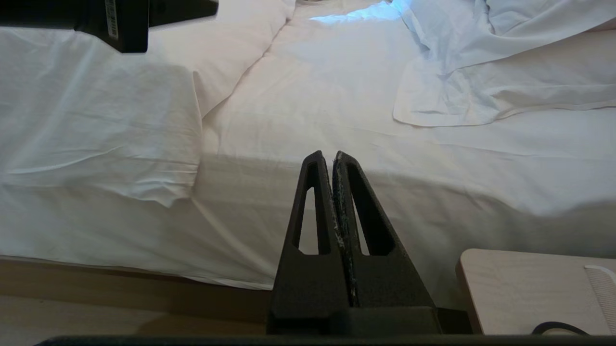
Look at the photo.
point (237,157) / point (120,117) distance (centimetres):
14.6
point (589,184) depth estimate (centimetres):
32.8
depth of point (529,152) (centimetres):
35.6
